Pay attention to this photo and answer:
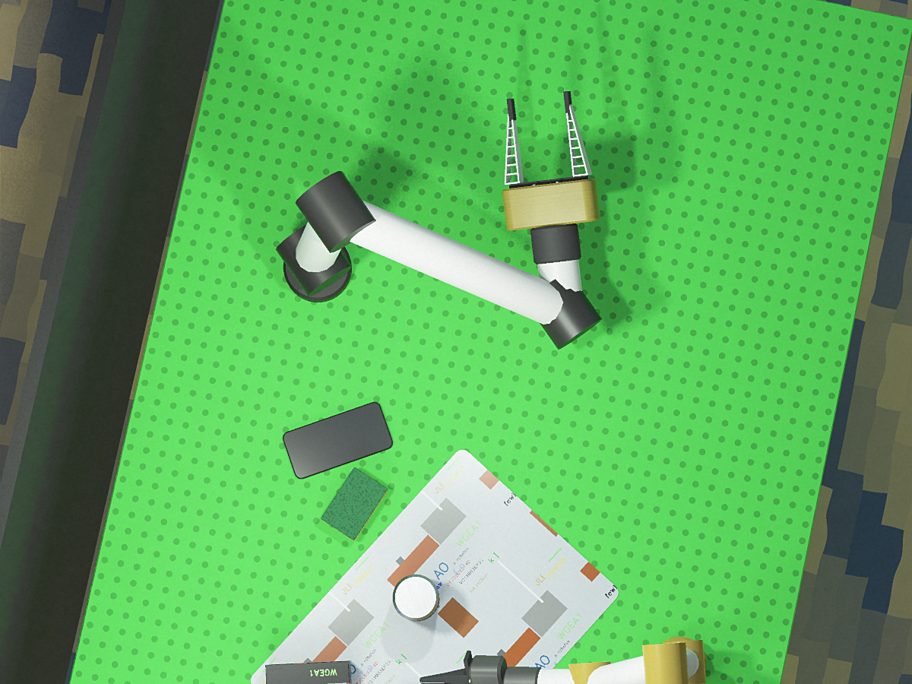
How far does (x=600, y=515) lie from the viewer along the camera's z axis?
4.326m

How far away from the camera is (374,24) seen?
4.401 metres

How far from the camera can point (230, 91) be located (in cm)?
439.1

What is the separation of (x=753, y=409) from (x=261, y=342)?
73.1 centimetres

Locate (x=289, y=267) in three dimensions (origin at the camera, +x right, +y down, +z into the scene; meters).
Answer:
(-0.238, -0.107, 4.222)

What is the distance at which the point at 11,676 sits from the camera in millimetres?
4423

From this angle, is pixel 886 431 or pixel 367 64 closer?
pixel 367 64

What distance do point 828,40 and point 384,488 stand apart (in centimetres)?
93.8

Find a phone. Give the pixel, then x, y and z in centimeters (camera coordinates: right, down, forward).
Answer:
(337, 440), at (-17.3, 14.4, 433.0)

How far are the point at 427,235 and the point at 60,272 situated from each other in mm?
519

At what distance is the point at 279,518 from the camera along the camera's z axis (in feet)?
14.196

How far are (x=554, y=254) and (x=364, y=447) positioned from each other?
0.426 m

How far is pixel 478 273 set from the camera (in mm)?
4079

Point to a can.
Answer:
(416,597)

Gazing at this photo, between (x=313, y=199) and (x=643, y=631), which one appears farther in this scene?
(x=643, y=631)

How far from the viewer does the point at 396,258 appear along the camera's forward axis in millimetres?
4030

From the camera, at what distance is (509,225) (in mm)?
4182

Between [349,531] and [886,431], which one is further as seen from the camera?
[886,431]

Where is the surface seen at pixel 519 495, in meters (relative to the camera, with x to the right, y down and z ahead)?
(0.093, 0.226, 4.329)
